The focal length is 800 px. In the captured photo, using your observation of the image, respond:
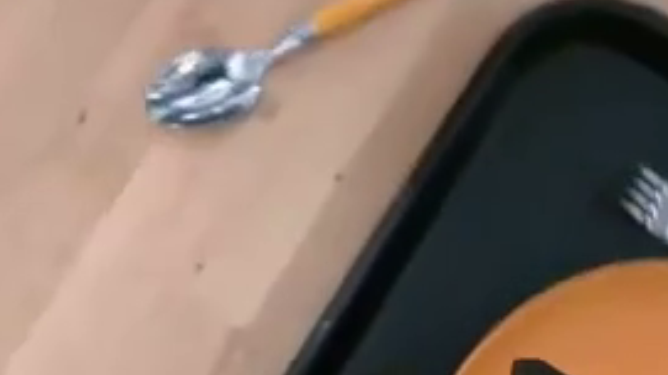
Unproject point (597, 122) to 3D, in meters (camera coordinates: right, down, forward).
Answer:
(0.141, -0.034, 0.421)

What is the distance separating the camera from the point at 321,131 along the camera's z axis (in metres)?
0.425

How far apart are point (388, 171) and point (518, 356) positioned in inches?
4.59

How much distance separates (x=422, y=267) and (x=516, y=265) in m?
0.048

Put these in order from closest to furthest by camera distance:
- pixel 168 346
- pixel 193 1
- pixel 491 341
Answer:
pixel 491 341, pixel 168 346, pixel 193 1

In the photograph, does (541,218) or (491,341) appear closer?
(491,341)

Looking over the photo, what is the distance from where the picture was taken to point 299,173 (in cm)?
42.1

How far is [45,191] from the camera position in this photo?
0.422 meters

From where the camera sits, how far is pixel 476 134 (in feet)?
1.371

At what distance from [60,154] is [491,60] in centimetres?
22.7

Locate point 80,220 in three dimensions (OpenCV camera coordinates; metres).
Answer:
(-0.129, 0.018, 0.418)

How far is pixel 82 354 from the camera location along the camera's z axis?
0.402 m

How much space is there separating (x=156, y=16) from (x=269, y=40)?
2.44 inches

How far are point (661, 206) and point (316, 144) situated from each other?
0.603 ft

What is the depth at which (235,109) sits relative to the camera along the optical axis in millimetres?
419

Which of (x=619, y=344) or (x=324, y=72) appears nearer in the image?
(x=619, y=344)

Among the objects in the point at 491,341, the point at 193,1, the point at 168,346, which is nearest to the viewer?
the point at 491,341

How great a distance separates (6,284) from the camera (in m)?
0.411

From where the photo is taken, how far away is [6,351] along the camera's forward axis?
404 millimetres

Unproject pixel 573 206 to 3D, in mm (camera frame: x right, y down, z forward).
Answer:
(125, 10, 411)

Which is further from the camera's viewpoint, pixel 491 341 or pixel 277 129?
pixel 277 129

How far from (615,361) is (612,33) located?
0.173 metres

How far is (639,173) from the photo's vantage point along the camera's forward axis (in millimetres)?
414
